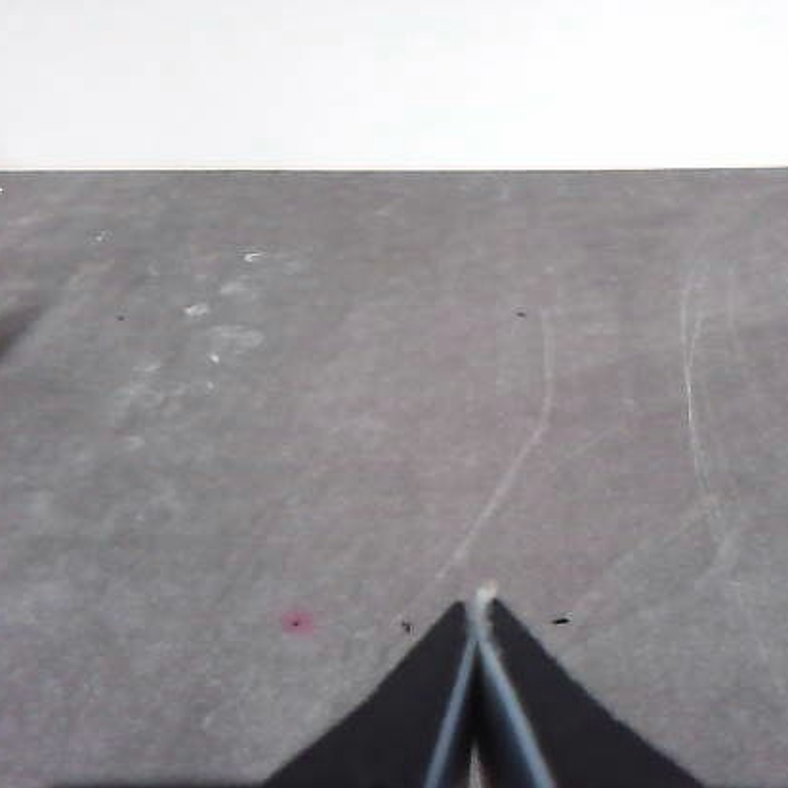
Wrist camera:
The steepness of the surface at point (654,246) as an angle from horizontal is 0 degrees.
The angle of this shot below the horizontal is 30 degrees.
